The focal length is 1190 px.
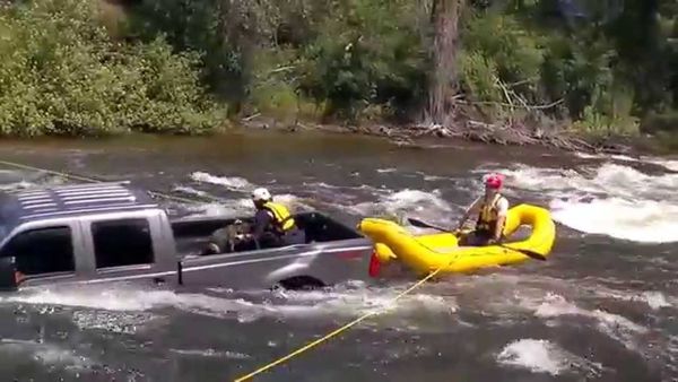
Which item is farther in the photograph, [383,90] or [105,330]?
[383,90]

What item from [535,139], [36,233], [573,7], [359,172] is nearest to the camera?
[36,233]

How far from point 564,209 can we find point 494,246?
5877 millimetres

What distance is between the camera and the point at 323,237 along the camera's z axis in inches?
577

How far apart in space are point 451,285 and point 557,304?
4.47 ft

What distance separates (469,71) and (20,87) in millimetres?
12406

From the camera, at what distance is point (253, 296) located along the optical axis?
531 inches

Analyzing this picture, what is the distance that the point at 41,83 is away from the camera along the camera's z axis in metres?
27.9

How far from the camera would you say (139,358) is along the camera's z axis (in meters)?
12.3

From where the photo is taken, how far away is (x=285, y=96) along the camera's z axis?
106 ft

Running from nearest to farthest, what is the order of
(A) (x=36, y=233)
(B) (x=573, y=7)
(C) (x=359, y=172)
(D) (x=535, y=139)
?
(A) (x=36, y=233), (C) (x=359, y=172), (D) (x=535, y=139), (B) (x=573, y=7)

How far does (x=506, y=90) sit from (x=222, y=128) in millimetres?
8451

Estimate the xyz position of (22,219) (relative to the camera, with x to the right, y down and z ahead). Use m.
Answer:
(-3.23, 0.29, 12.15)

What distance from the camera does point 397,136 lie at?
1214 inches

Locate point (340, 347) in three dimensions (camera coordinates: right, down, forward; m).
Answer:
(0.02, 1.71, 13.05)

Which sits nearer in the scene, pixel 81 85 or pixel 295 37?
pixel 81 85

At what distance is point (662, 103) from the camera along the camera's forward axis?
3569 cm

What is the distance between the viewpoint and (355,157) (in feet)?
88.3

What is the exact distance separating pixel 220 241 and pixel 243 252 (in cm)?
55

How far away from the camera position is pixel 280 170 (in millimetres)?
24609

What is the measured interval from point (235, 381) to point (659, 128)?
24724 mm

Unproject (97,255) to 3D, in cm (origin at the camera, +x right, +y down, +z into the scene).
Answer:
(-251, 68, 1241)

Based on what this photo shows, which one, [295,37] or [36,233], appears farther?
[295,37]
